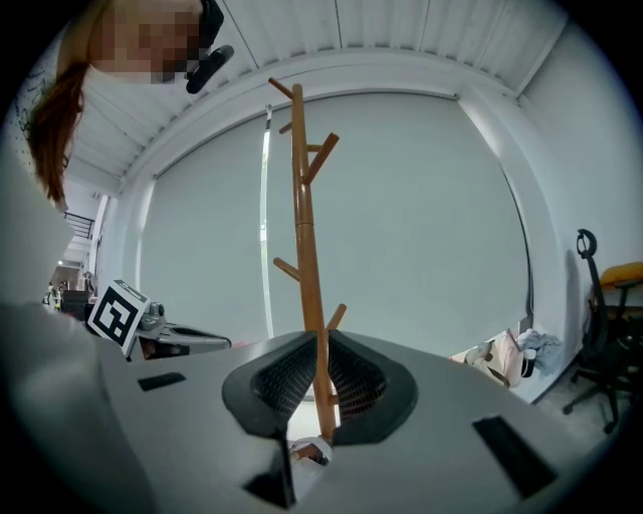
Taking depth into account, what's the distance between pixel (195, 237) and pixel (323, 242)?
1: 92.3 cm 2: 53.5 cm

1: 92.3 cm

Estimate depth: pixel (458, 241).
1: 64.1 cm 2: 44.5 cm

1: 64.1 cm

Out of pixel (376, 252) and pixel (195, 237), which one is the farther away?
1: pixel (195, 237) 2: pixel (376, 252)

1: pixel (195, 237)

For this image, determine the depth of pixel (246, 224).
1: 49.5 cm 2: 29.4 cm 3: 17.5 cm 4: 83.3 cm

4: 83.3 cm

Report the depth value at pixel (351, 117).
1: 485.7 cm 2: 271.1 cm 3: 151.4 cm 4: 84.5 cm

4: 84.5 cm

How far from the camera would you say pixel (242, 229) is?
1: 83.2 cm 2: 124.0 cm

1: 83.2 cm

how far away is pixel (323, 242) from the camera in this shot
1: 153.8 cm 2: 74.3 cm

2: 74.3 cm

